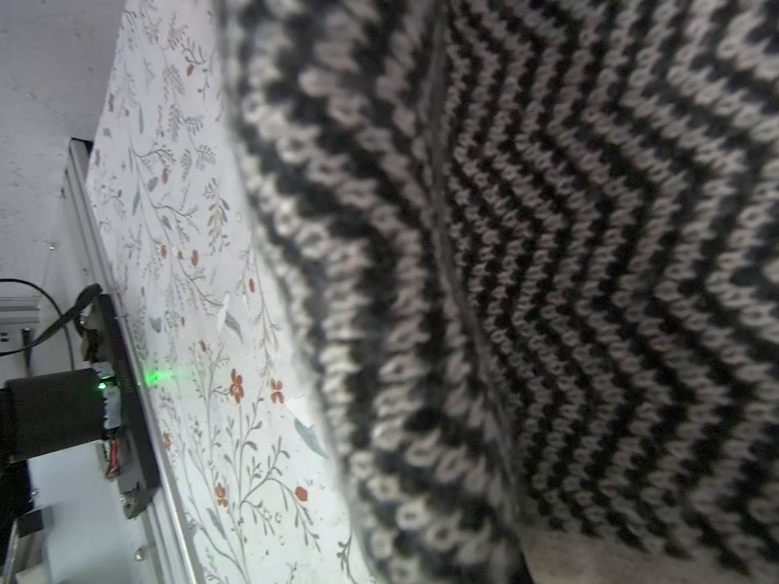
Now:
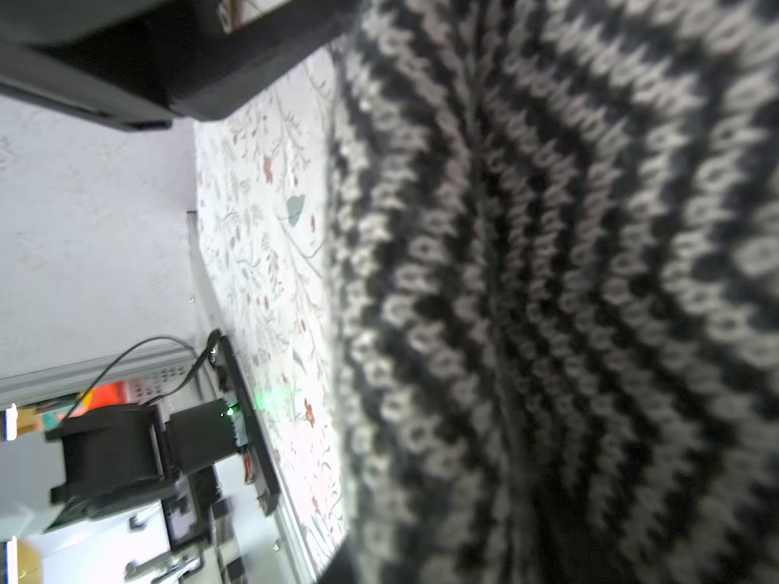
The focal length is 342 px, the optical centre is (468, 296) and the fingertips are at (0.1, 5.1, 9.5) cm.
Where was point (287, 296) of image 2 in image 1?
[232, 252]
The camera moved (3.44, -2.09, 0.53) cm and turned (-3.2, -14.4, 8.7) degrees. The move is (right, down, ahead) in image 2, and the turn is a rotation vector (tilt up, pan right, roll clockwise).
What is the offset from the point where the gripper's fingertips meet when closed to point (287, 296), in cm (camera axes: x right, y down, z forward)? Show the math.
In image 1: (232, 252)
Lens distortion: small
Corrected for the turn = (232, 252) rotated by (3.2, 14.4, -8.7) degrees = (336, 265)
Shift in x = 336 - 287 = 49 px
Pixels from centre = 336 - 468 = -132 px
Depth = (focal length * move right - pixels from centre * move ahead) / shift = (342 * 3.44 - (-132) * 0.53) / 49 = (1176.48 - (-69.96)) / 49 = 1246.44 / 49 = 25.4 cm
Right of the camera = (x - centre x) * depth / focal length = (287 - 468) * 25.4 / 342 = -13.4 cm
Down from the camera = (y - centre y) * depth / focal length = (296 - 296) * 25.4 / 342 = 0.0 cm
From the fingertips = (right, down, depth) - fingertips = (-13.4, 0.0, 25.4) - (0.1, 5.1, 9.5) = (-13.5, -5.1, 15.9) cm
Is that point where the fingertips would close? no
